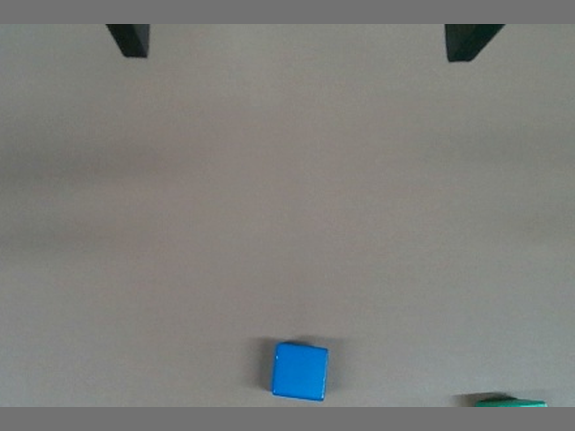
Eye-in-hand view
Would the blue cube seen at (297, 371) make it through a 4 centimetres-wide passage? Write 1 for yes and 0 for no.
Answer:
0
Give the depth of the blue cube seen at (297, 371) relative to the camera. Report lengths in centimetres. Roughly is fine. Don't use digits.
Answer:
forty-eight centimetres
